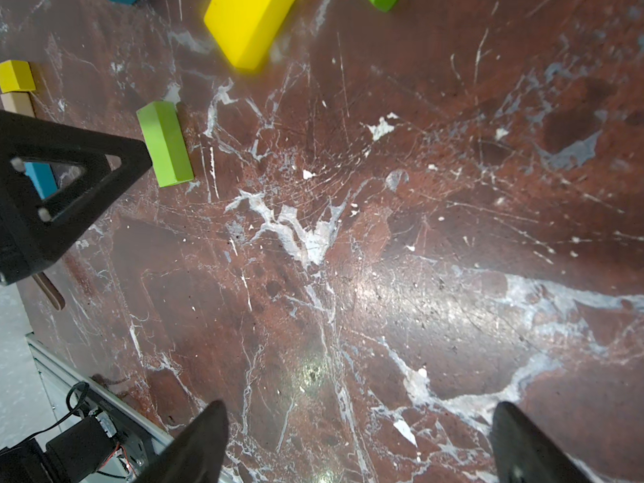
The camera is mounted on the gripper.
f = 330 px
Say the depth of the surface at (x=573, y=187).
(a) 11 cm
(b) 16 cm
(a) 11 cm
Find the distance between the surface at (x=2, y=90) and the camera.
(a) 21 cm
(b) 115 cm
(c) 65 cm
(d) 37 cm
(d) 37 cm
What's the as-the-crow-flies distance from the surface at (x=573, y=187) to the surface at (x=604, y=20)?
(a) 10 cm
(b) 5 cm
(b) 5 cm
